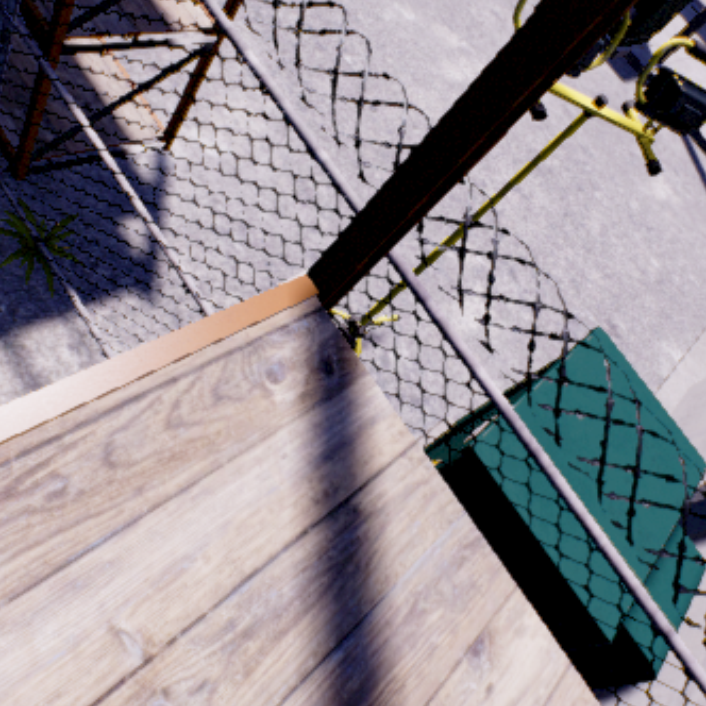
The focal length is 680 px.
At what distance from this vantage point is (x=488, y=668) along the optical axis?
1.53 metres

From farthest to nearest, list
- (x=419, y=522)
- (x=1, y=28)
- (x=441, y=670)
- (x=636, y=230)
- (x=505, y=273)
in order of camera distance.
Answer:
(x=636, y=230) > (x=505, y=273) > (x=1, y=28) > (x=419, y=522) > (x=441, y=670)

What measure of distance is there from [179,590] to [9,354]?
2718mm

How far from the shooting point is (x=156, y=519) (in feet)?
4.31

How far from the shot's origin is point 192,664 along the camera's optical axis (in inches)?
49.1

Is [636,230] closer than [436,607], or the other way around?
[436,607]

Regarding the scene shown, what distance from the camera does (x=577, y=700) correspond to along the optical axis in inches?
63.5

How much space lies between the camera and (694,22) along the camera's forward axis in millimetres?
9874

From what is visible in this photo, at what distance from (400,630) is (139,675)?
0.52m

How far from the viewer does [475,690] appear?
150cm

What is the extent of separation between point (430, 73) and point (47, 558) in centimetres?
676

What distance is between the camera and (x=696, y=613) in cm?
314

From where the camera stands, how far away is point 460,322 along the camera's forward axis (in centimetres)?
539

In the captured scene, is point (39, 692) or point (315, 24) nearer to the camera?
point (39, 692)

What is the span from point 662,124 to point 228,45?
380 centimetres

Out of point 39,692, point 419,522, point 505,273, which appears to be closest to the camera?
point 39,692

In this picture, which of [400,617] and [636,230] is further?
[636,230]

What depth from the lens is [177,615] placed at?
49.9 inches

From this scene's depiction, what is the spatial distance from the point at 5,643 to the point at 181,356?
573mm

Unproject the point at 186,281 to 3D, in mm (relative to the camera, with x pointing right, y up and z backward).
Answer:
(-702, 321, -2913)

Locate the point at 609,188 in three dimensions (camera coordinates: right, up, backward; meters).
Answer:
(3.07, 2.00, -7.80)

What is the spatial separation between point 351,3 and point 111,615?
6923 mm

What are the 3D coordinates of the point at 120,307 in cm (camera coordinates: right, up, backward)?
(-133, 29, -397)
